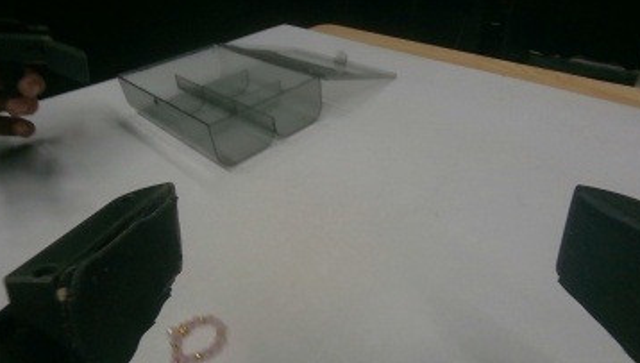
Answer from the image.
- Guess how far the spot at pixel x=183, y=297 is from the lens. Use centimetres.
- Around 22.7 centimetres.
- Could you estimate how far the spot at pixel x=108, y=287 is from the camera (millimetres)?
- Looks like 64 millimetres.
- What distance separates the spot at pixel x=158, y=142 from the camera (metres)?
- It's about 0.377 metres away.
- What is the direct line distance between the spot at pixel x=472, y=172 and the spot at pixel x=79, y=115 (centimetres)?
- I get 42.0 centimetres.
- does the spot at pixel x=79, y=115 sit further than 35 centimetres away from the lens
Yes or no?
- Yes.
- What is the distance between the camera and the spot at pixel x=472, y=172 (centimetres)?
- About 30.0 centimetres.
